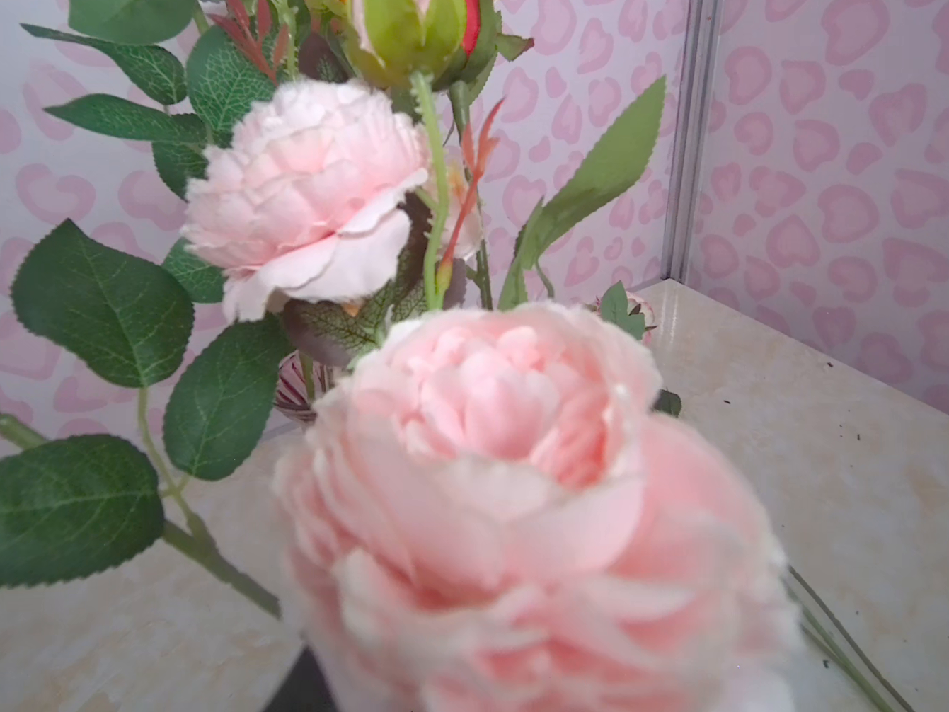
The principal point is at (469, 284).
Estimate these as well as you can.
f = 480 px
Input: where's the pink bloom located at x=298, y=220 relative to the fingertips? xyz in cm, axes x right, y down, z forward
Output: (-3.5, -6.6, 1.6)
